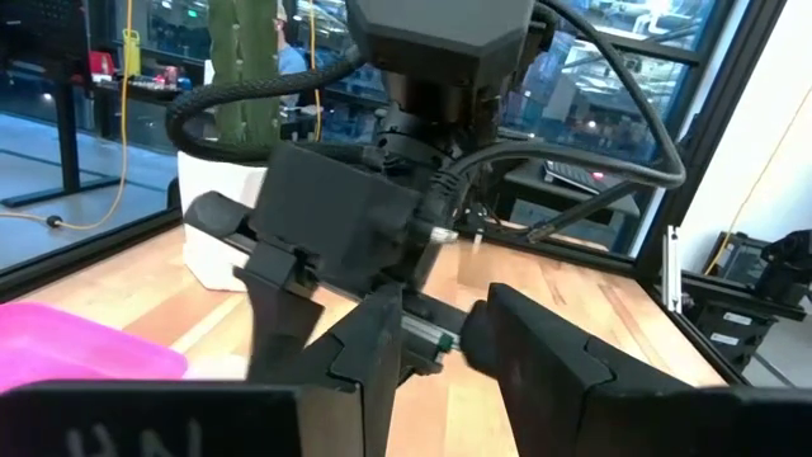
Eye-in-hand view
(1) how far ahead along the gripper direction is the white pot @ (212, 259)
Reply in plain English.
Solution: The along-axis distance from the fingertips to the white pot works out to 28.9 cm.
(2) Left or right of the gripper: the white pot? Reply in plain English.
Solution: Aligning the TCP with the white pot requires a shift to the left.
